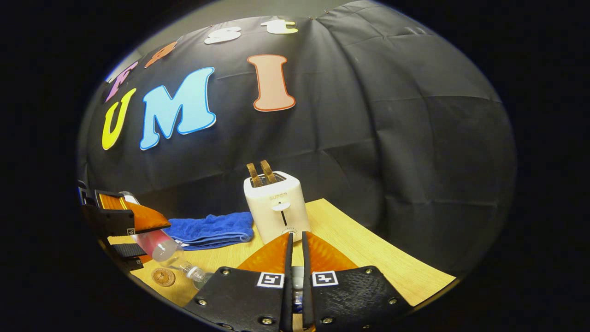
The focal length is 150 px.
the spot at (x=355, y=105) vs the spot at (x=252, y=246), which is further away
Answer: the spot at (x=355, y=105)
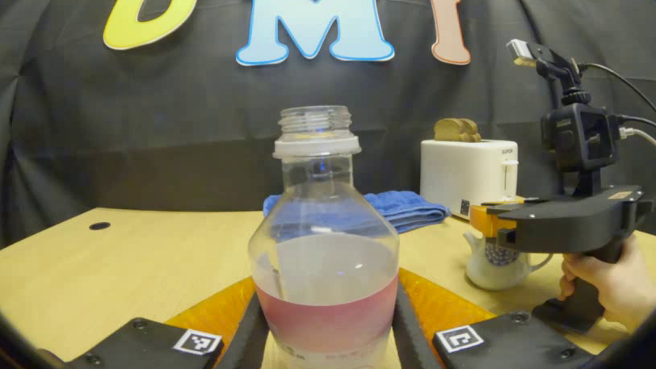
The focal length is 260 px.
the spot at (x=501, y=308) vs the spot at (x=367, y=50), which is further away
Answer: the spot at (x=367, y=50)
